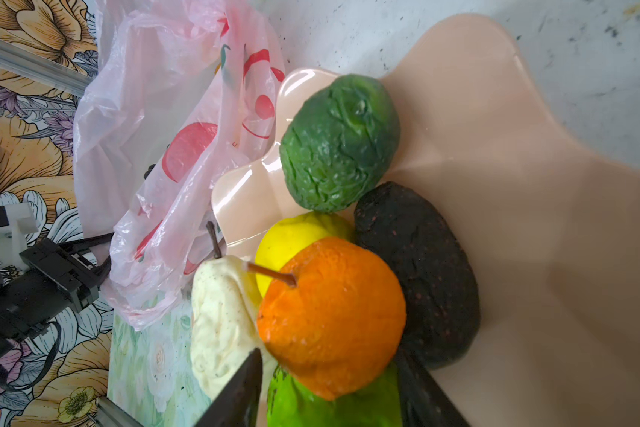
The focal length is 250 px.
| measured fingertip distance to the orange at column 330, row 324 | 2.6 cm |
